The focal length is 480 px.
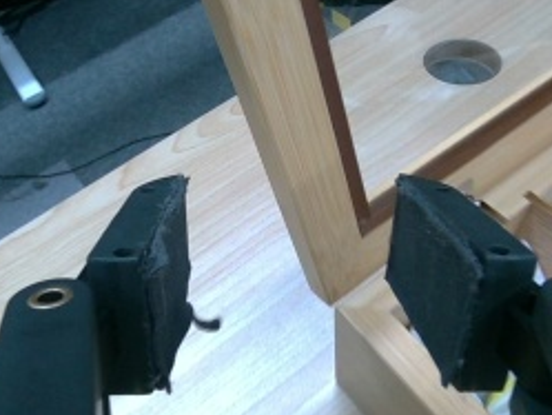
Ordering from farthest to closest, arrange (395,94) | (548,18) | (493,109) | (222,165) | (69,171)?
(69,171), (548,18), (395,94), (222,165), (493,109)

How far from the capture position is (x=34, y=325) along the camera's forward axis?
0.065 meters

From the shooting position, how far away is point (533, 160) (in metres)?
0.180

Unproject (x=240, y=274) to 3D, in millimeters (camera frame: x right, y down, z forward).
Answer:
(-19, 35, 251)

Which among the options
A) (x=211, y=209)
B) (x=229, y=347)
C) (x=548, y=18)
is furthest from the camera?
(x=548, y=18)

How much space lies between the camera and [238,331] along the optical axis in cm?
23.0

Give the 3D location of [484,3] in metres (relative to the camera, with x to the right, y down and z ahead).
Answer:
(0.156, -0.153, 0.372)

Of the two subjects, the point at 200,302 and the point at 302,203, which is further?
the point at 200,302

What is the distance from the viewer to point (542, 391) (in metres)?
0.072

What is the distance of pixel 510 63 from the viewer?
327 mm

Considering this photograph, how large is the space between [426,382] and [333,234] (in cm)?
5.0

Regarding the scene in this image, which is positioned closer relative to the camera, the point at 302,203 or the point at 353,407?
the point at 302,203

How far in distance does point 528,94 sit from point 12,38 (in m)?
1.945

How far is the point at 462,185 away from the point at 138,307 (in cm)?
12.8

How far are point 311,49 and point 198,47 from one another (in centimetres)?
153.0

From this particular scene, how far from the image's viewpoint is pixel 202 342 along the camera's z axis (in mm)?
229

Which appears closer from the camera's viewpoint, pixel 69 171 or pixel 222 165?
pixel 222 165

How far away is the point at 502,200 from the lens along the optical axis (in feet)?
0.561

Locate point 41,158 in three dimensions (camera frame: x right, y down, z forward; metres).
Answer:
(-0.651, -0.134, 1.310)

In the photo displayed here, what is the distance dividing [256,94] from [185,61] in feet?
4.884

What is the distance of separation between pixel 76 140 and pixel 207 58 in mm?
471

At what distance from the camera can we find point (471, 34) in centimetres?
35.1

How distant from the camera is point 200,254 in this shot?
0.260 metres
